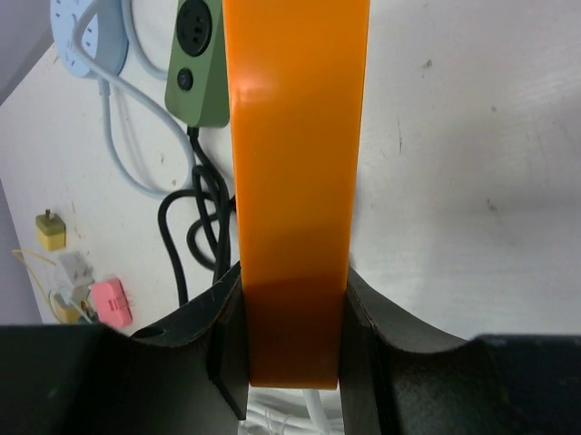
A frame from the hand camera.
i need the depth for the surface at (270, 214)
approx. 9.8 cm
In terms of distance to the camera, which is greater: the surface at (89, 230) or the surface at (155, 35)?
the surface at (89, 230)
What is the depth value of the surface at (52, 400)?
approx. 3.0 cm
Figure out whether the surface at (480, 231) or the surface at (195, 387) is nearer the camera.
the surface at (195, 387)
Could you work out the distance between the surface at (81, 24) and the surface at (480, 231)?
approx. 35.8 cm
